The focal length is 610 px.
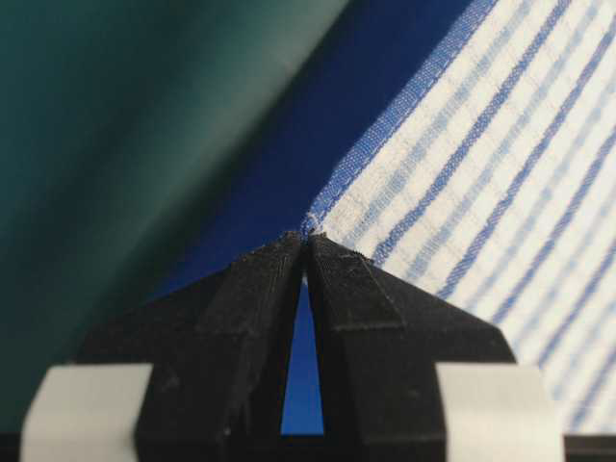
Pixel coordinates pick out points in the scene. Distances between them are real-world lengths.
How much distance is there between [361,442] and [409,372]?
0.63 inches

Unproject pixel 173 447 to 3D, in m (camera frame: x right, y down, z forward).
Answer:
(-0.015, 0.027, 0.074)

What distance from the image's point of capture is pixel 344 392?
3.59 inches

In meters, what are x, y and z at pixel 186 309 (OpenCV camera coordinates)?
(-0.019, 0.014, 0.103)

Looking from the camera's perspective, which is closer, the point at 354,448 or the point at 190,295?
the point at 354,448

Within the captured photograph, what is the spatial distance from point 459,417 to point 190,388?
0.118 ft

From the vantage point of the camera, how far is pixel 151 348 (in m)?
0.090

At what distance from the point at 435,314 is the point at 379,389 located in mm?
22

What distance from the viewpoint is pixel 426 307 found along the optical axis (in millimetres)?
103

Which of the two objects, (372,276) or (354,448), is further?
(372,276)

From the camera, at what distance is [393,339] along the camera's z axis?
0.091 m

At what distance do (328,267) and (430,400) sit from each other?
0.054 meters

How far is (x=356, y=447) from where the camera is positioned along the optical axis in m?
0.077

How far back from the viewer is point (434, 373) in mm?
84

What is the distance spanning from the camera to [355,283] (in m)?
0.117

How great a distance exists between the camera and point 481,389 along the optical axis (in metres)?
0.076

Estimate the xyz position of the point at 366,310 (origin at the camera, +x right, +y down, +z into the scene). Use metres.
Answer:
(0.012, 0.014, 0.102)

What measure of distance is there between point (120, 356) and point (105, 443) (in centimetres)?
1.9

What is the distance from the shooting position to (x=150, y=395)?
0.258 ft

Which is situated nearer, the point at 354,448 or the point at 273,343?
the point at 354,448
